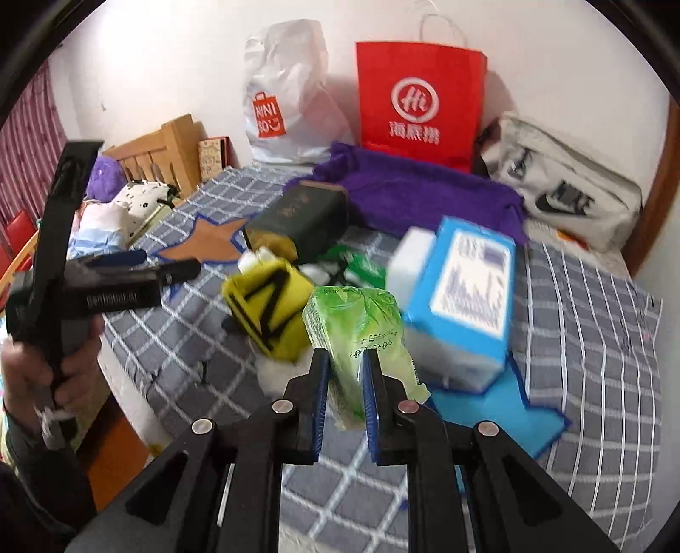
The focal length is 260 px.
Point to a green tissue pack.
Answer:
(361, 336)

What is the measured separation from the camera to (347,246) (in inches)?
12.95

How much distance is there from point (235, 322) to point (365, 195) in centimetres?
28.3

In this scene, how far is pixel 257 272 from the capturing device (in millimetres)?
244

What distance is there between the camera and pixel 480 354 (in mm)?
169

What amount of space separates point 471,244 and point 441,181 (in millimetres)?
249

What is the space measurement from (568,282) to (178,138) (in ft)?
3.799

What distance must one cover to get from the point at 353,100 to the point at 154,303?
60.5 centimetres

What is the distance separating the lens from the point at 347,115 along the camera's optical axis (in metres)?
0.532

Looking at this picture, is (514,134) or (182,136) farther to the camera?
(182,136)

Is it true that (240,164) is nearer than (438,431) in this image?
No

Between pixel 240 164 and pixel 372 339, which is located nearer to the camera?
pixel 372 339

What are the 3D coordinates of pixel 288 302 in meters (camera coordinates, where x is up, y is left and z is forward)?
(-0.012, 0.052, 0.233)

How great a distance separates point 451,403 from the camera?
19.4cm

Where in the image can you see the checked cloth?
(595, 323)

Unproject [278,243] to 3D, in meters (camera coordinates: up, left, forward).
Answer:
(0.049, 0.071, 0.266)

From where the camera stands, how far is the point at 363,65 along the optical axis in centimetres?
34.9

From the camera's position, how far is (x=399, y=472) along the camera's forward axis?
0.532 feet

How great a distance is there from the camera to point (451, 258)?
22.9 cm
